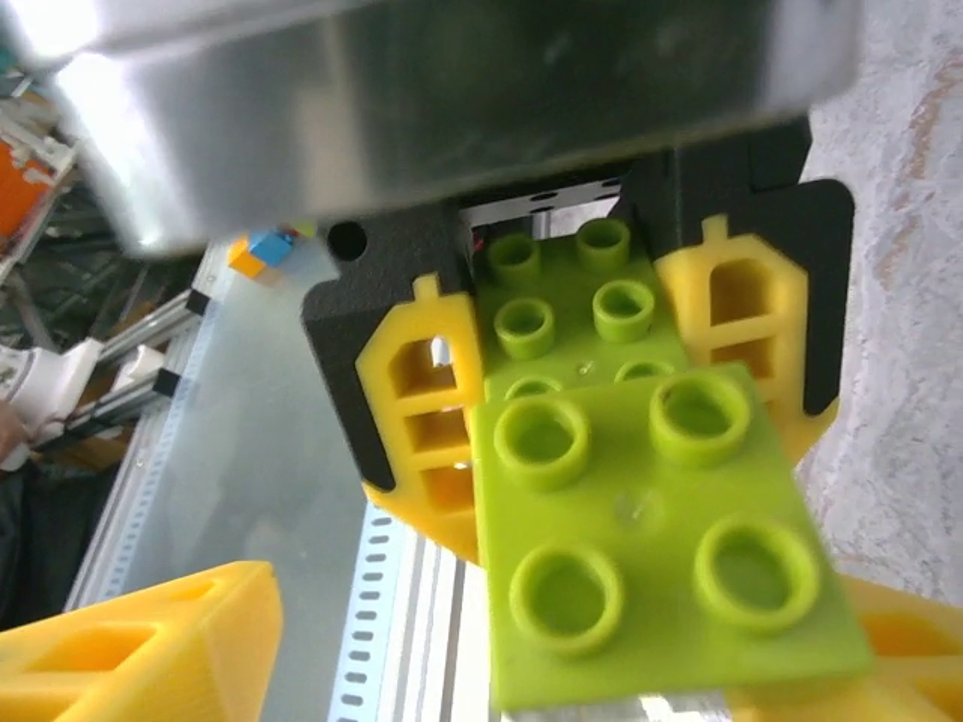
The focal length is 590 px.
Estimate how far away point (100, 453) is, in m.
0.861
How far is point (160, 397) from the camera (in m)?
0.696
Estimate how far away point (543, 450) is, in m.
0.067
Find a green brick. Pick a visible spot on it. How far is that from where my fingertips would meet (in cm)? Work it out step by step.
Where the fingertips would meet: pixel (490, 584), depth ≈ 9.3 cm
Green brick: pixel (653, 557), depth ≈ 5.7 cm
Forward = object depth - fingertip depth = 5.7 - 9.3 = -3.6 cm
Right of the fingertips ≈ 1.6 cm
Down from the fingertips ≈ -1.6 cm
Total distance = sqrt(forward^2 + right^2 + down^2) = sqrt((-3.6)^2 + 1.6^2 + (-1.6)^2) = 4.3 cm
